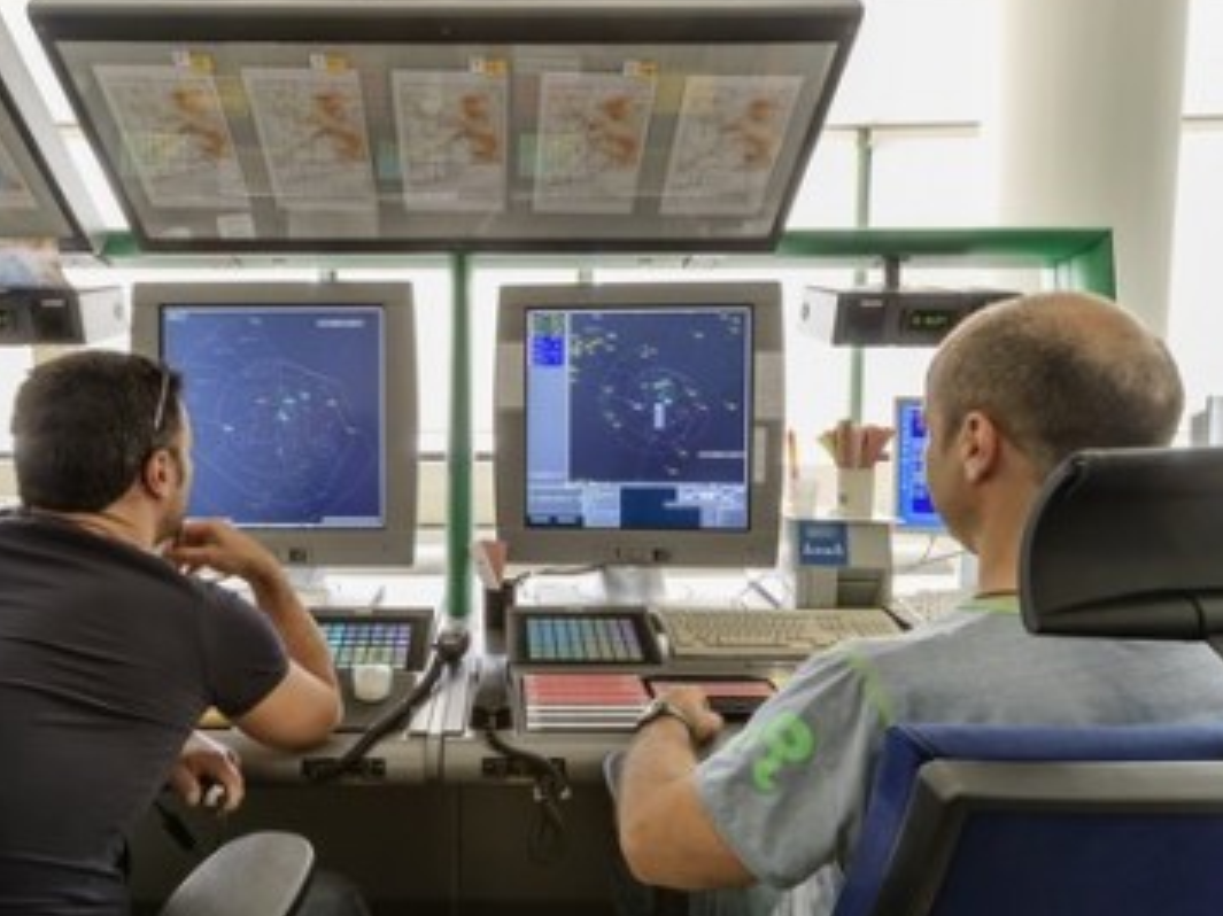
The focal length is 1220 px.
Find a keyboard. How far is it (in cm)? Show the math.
Location: (766, 631)
Edge pixels: (666, 631), (897, 625)
Size in pixels = √((897 − 666)² + (631 − 625)²) = 231 px
Actual size ≈ 38.4 cm
Depth = focal length × actual size / size in pixels = 1220 × 38.4 / 231 = 202.8 cm
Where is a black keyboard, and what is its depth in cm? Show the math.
Location: (583, 638)
Edge pixels: (511, 635), (656, 642)
Size in pixels = √((656 − 511)² + (642 − 635)²) = 145 px
Actual size ≈ 24.1 cm
Depth = focal length × actual size / size in pixels = 1220 × 24.1 / 145 = 202.8 cm
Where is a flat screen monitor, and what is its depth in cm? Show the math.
Location: (639, 425)
Edge pixels: (497, 456), (783, 394)
Size in pixels = √((783 − 497)² + (456 − 394)²) = 293 px
Actual size ≈ 53.5 cm
Depth = focal length × actual size / size in pixels = 1220 × 53.5 / 293 = 222.8 cm
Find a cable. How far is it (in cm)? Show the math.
Location: (525, 762)
Edge pixels: (484, 673), (563, 855)
Size in pixels = √((563 − 484)² + (855 − 673)²) = 198 px
Actual size ≈ 29.5 cm
Depth = focal length × actual size / size in pixels = 1220 × 29.5 / 198 = 181.8 cm
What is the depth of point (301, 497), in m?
2.242
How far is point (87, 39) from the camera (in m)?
1.927
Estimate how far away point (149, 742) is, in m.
1.550
